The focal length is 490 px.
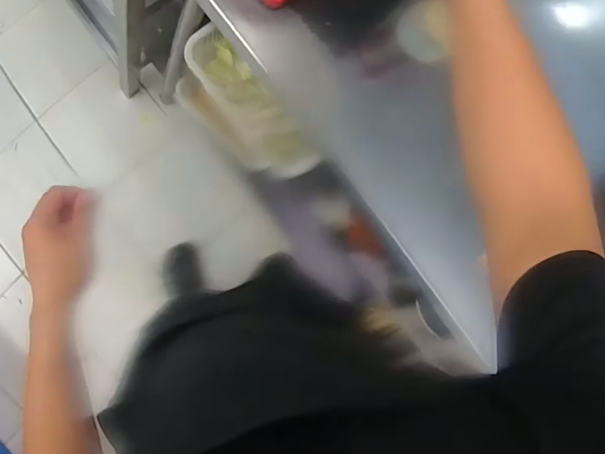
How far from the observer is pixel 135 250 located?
4.454 ft

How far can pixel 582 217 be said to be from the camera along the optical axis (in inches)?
12.66

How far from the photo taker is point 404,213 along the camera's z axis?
0.626 meters

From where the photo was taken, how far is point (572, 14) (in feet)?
2.693

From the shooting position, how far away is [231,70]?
2.769 feet

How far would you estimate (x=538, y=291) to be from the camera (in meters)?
0.279

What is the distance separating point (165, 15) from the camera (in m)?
1.127

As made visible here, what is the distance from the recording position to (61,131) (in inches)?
49.47
